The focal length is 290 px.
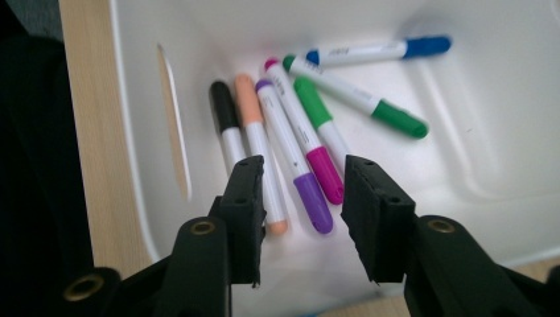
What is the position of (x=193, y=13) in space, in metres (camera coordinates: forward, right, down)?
(0.185, -0.056, -0.094)

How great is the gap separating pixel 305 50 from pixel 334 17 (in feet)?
0.12

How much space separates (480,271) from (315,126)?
190mm

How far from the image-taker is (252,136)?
0.23 m

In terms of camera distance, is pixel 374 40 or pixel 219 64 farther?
pixel 374 40

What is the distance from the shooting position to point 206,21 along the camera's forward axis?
19.8 cm

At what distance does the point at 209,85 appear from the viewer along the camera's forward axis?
241mm

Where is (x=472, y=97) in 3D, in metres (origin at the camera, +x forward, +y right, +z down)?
(0.252, 0.170, -0.054)

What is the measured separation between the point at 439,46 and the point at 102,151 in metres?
0.31

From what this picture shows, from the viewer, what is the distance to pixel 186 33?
19.0 cm

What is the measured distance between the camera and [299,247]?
0.23 m

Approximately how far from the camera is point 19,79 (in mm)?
290

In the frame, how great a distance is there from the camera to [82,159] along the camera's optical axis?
237 millimetres

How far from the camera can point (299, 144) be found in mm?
235

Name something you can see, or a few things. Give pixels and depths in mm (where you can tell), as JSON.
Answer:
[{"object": "peach marker", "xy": [260, 149]}, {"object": "pink marker", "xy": [311, 141], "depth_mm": 230}, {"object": "black marker", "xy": [226, 124], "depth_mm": 227}, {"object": "blue marker", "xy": [379, 48], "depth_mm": 254}, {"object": "green marker", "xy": [357, 95], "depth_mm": 244}, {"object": "purple marker", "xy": [295, 159], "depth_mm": 227}]

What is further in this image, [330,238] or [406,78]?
[406,78]

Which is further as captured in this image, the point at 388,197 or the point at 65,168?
the point at 65,168

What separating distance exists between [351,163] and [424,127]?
0.585 ft
